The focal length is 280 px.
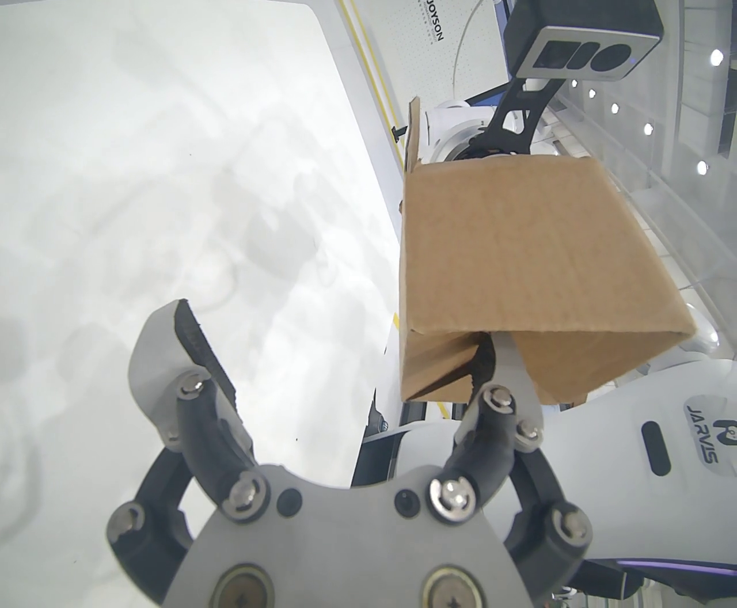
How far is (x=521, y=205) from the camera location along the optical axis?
0.323 ft

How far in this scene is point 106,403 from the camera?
0.17 metres

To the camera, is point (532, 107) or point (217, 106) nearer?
point (532, 107)

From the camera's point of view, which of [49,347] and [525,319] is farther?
[49,347]

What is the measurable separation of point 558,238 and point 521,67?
0.11 metres

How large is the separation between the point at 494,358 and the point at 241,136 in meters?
0.34

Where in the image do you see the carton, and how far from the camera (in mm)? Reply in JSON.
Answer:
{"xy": [518, 253], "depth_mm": 88}

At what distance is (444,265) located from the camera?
3.52 inches

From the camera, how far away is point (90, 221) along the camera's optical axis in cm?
17.5

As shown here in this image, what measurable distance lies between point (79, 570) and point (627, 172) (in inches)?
274.72

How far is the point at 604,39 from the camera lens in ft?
0.36

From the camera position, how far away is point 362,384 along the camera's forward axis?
19.35 inches

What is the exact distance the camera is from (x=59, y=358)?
0.15 metres

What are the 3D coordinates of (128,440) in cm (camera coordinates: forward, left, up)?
(18.1, 15.4, -9.0)

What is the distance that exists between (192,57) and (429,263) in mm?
337

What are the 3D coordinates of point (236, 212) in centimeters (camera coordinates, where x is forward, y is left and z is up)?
(28.7, 12.2, 10.2)

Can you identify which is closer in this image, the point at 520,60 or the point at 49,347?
the point at 520,60

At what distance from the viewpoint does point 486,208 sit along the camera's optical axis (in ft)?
0.33
